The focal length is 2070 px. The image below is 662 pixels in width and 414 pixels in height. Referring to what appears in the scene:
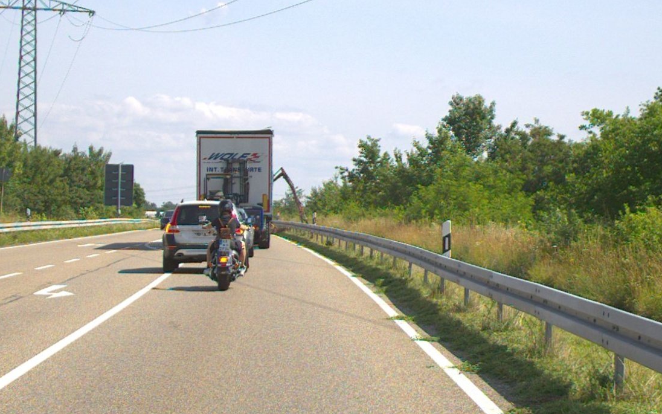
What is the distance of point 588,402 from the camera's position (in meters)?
14.4

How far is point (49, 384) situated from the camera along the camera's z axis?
16.4 metres

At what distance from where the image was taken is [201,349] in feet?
66.3

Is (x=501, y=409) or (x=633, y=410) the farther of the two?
(x=501, y=409)

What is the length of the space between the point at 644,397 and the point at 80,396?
4.12m

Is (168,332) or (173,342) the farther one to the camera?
(168,332)

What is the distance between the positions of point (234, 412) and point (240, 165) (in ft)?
182

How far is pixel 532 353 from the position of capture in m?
18.3

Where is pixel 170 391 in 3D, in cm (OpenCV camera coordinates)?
(-124, 142, 1597)

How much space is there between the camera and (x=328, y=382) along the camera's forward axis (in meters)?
16.8

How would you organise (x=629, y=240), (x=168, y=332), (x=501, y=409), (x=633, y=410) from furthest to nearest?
(x=629, y=240), (x=168, y=332), (x=501, y=409), (x=633, y=410)

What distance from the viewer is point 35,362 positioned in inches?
716

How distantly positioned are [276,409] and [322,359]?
14.9 feet

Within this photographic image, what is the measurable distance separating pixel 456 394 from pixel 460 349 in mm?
4653

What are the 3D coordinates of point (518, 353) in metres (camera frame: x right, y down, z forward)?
(1.66, 1.29, 18.36)

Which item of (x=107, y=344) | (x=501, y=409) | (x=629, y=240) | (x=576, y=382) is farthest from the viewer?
(x=629, y=240)

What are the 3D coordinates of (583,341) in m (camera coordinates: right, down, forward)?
(2.31, 1.23, 19.01)

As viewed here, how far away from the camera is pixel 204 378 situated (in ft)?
56.1

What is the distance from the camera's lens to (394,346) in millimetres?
20859

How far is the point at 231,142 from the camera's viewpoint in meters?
69.7

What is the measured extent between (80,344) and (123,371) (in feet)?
10.4

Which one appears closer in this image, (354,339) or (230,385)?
(230,385)

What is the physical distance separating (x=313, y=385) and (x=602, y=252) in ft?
72.3
